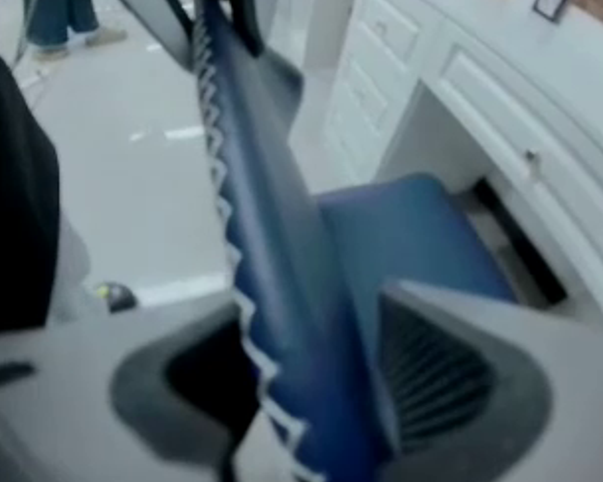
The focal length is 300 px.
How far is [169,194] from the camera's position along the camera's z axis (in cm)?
99.8

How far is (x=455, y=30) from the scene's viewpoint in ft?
1.326

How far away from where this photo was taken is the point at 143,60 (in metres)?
1.297

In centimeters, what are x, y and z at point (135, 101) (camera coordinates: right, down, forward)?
(-77.0, -57.5, 115.8)

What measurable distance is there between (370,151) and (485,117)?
1.381ft

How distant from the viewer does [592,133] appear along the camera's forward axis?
0.865ft

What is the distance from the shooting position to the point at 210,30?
11.4 cm

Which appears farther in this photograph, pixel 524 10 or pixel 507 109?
pixel 524 10

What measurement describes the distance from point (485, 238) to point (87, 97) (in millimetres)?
1841

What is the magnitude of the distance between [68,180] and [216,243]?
2.007ft

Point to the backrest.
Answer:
(265, 218)

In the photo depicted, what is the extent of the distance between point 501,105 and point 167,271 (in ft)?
3.090

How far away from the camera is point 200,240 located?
0.955 meters

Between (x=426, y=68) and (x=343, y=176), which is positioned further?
(x=343, y=176)

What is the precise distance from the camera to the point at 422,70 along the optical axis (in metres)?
0.520

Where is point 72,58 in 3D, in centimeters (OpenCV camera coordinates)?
(-132.5, -89.7, 123.8)

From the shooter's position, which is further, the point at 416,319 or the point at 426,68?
the point at 426,68

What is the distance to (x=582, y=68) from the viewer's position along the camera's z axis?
374 mm
